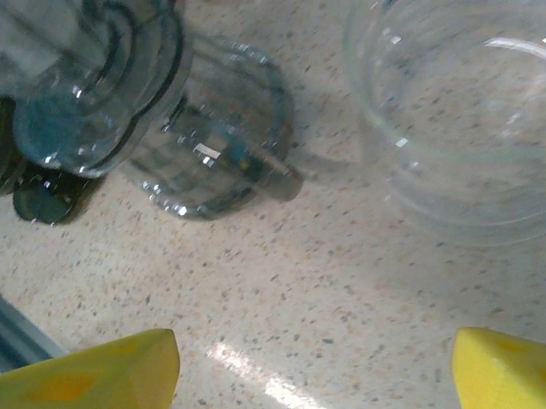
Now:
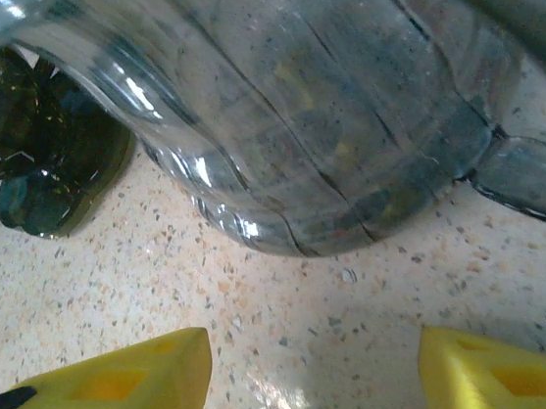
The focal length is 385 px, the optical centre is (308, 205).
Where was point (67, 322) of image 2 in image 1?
[78, 275]
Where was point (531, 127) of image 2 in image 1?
[308, 153]
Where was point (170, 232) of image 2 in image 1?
[138, 215]
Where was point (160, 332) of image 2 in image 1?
[139, 270]
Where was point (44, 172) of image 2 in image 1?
[47, 183]
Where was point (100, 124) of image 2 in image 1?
hidden
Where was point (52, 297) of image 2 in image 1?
[65, 262]
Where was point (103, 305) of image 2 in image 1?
[101, 261]
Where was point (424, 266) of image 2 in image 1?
[265, 221]
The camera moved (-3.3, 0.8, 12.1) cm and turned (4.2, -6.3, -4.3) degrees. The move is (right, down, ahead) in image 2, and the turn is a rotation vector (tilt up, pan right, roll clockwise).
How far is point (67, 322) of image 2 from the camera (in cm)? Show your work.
Match in image 1: (78, 275)
Lens distortion: small
Corrected for the turn = (78, 275) rotated by (-4.2, 6.3, 4.3) degrees = (124, 284)
Shift in x = 124 - 67 = 57 px
Pixels from centre = 124 - 308 = -184 px
Depth = (focal length × move right - pixels from centre × move ahead) / shift = (385 × (-3.3) - (-184) × 12.1) / 57 = (-1270.5 - (-2226.4)) / 57 = 955.9 / 57 = 16.8 cm
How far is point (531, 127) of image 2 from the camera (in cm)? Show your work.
Match in image 1: (308, 153)
Lens distortion: small
Corrected for the turn = (308, 153) rotated by (-4.2, 6.3, 4.3) degrees = (353, 183)
Shift in x = 353 - 531 = -178 px
Pixels from centre = 353 - 308 = 45 px
Depth = (focal length × move right - pixels from centre × move ahead) / shift = (385 × (-3.3) - 45 × 12.1) / (-178) = (-1270.5 - 544.5) / (-178) = -1815 / (-178) = 10.2 cm
